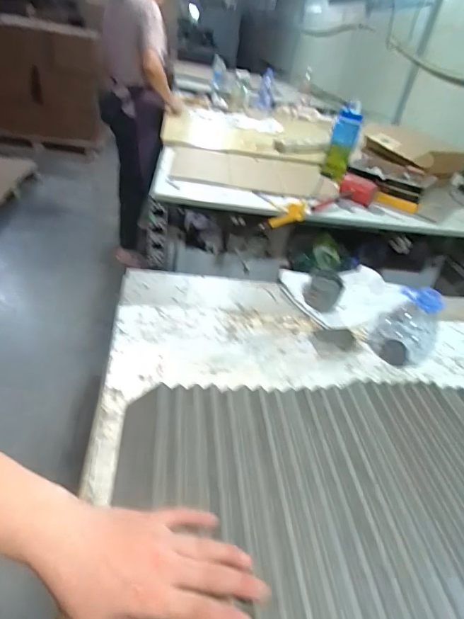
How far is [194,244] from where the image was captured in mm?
1724

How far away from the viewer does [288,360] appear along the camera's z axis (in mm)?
645

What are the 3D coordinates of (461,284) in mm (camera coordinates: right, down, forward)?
(877, -96, 1519)

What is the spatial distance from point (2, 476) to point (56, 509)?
0.152 feet

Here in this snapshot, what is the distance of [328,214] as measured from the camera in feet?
4.316

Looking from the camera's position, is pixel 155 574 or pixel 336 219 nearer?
pixel 155 574

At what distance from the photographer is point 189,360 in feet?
1.956

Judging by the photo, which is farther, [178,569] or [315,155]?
[315,155]

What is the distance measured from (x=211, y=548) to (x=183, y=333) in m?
0.366

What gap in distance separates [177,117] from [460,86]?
146.4cm

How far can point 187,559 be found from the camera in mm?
308

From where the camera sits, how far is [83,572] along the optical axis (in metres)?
0.279

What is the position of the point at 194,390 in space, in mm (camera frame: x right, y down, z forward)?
(-46, 99, 488)

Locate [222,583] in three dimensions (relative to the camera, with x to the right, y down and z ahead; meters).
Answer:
(-0.007, 0.211, 0.307)

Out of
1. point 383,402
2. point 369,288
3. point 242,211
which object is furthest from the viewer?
point 242,211

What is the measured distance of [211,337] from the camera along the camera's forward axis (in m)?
0.657

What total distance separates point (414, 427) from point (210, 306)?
15.13 inches

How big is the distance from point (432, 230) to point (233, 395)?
118.5cm

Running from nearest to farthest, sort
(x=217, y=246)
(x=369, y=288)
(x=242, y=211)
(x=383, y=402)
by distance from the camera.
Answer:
(x=383, y=402) < (x=369, y=288) < (x=242, y=211) < (x=217, y=246)

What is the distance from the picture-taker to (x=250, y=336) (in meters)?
0.675

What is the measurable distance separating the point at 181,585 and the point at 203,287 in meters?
0.541

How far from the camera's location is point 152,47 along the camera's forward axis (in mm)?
2230

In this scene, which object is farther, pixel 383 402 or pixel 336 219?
pixel 336 219
